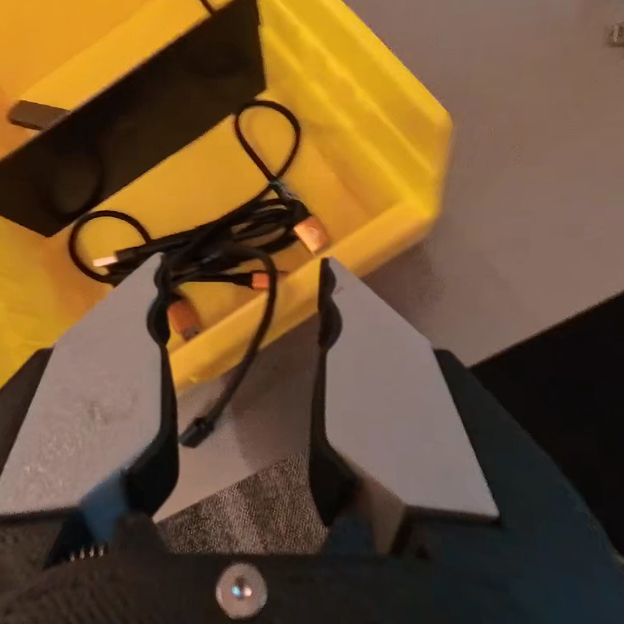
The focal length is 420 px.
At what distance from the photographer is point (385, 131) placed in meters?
0.193

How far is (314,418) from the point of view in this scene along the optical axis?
0.257ft

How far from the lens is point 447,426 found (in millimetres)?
80

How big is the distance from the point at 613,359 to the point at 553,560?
372 mm

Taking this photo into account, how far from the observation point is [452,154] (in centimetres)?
26.6

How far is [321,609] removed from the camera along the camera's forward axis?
0.165ft

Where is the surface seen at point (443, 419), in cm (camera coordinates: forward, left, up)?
(8.1, -2.3, -1.9)

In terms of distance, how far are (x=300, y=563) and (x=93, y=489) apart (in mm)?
33

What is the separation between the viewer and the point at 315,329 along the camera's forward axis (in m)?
0.251

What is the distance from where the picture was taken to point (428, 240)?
25.6 cm

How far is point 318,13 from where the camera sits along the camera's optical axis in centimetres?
18.2

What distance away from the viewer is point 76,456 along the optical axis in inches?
2.55

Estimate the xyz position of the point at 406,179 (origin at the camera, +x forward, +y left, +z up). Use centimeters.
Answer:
(20.3, -4.3, 6.2)

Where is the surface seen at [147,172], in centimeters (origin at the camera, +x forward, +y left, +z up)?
(27.6, 11.6, 9.8)
